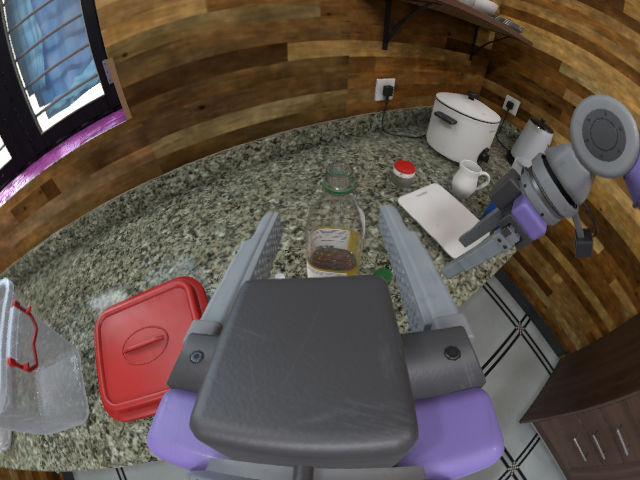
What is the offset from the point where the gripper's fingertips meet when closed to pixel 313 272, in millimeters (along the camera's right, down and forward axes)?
(-16, 61, 195)

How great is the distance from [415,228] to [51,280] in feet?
3.540

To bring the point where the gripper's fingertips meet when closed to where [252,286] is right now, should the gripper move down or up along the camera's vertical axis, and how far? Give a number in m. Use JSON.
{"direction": "down", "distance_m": 0.023}

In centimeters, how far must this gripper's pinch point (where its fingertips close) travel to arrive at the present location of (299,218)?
43.0

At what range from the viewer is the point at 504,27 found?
0.457m

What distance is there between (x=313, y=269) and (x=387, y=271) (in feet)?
0.621

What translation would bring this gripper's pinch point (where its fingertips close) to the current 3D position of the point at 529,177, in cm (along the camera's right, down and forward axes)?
(19.3, -4.6, 0.8)

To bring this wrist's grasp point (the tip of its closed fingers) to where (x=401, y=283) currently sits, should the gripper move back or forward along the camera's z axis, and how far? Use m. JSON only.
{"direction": "back", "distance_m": 0.062}

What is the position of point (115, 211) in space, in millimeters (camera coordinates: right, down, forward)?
(-597, -83, 561)

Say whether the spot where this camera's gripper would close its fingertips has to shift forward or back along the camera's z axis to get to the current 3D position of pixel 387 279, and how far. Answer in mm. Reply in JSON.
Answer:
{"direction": "forward", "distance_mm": 300}

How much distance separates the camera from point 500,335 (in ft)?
3.771

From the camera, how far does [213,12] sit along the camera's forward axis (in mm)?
369

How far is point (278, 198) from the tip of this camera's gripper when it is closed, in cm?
49.2

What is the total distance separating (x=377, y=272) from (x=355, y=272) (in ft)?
0.437

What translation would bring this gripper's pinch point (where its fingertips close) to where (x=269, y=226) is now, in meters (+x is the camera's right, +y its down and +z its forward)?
(-0.037, 0.006, -0.020)

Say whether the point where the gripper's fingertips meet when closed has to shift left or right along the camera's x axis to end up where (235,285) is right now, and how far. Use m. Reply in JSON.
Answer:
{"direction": "left", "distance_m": 0.042}

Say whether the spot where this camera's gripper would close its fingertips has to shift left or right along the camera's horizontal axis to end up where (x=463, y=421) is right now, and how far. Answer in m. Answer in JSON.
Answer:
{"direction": "right", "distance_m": 0.023}

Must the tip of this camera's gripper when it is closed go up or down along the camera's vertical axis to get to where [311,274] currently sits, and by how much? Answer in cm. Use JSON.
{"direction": "down", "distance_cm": 6.5}

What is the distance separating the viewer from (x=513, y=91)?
834 millimetres

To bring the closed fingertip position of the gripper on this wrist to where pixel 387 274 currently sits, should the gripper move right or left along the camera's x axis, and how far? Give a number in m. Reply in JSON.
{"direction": "right", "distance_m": 0.125}
